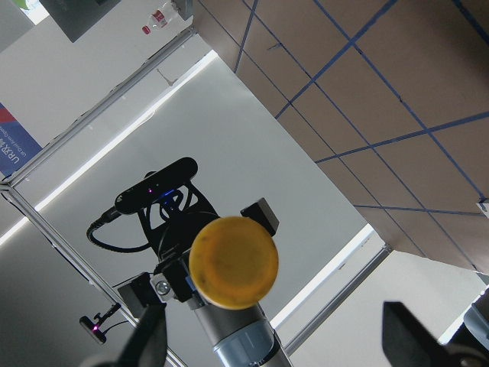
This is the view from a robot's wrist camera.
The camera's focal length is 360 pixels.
[request] How wide must the gripper open to fit around the yellow button?
[reply] About 3.8 cm across.
[request] What is the distance between the camera and the yellow button?
[reply] I'd estimate 15.2 cm.
